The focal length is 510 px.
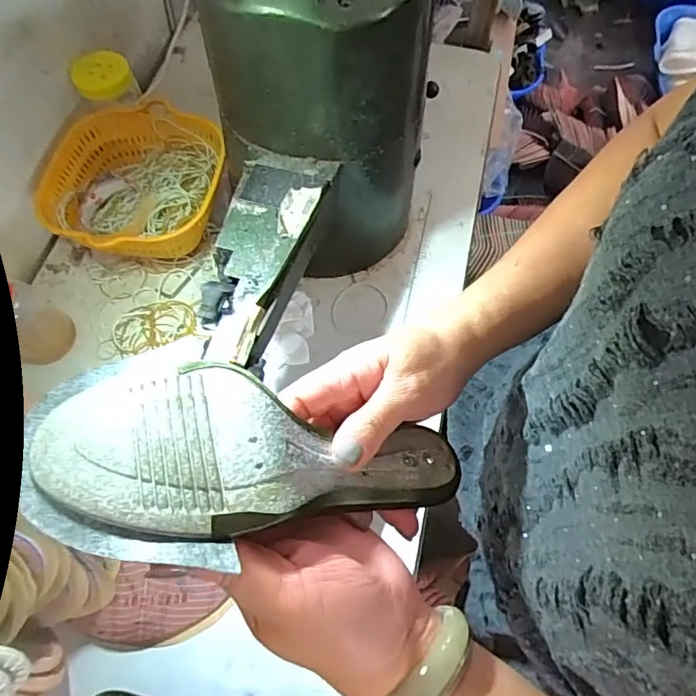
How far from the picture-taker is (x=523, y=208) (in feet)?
4.961

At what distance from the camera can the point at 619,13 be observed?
1.997 m

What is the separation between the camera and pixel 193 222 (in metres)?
0.581

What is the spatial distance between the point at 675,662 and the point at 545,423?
0.429ft

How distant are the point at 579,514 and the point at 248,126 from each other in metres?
0.409

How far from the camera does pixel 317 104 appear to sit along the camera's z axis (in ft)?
1.399

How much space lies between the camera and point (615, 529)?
7.89 inches

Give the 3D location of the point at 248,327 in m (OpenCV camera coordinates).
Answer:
(-0.079, -0.017, 0.404)

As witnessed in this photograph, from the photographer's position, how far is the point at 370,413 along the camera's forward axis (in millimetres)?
270

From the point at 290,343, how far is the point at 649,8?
93.13 inches

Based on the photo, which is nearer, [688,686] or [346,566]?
[688,686]

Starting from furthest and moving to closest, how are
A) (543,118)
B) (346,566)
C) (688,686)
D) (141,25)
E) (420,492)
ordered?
(543,118), (141,25), (420,492), (346,566), (688,686)

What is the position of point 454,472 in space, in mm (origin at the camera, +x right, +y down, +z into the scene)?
(66, 77, 313)

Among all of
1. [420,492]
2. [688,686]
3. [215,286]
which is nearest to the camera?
[688,686]

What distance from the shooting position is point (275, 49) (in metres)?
0.391

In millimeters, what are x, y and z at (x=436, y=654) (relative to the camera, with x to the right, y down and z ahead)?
(40, 137, 227)

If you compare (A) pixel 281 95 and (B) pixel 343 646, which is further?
(A) pixel 281 95

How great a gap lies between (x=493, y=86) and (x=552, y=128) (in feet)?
3.481

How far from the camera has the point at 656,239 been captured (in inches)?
7.22

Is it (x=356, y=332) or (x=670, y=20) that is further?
(x=670, y=20)

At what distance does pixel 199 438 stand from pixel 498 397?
1.098 feet

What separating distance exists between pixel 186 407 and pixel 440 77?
0.729 meters

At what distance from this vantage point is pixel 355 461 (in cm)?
25.5
